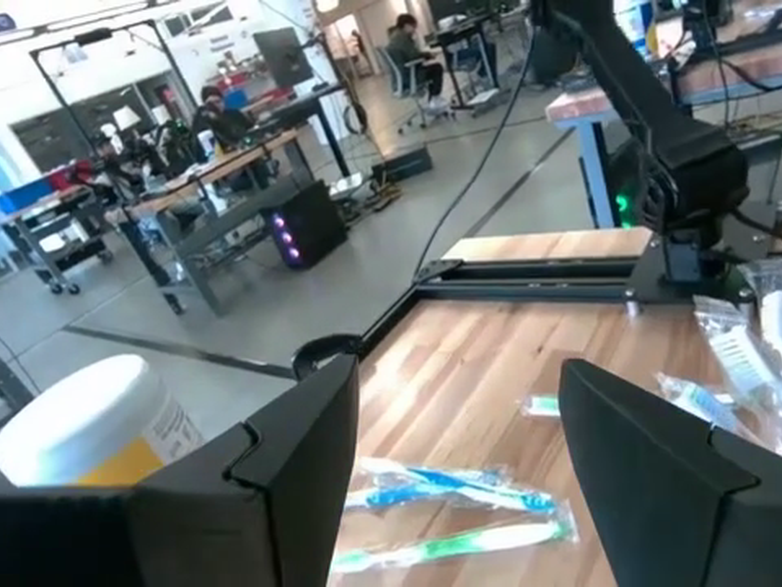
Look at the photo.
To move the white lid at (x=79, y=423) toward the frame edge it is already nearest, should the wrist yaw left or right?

right

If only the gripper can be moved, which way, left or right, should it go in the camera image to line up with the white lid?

left

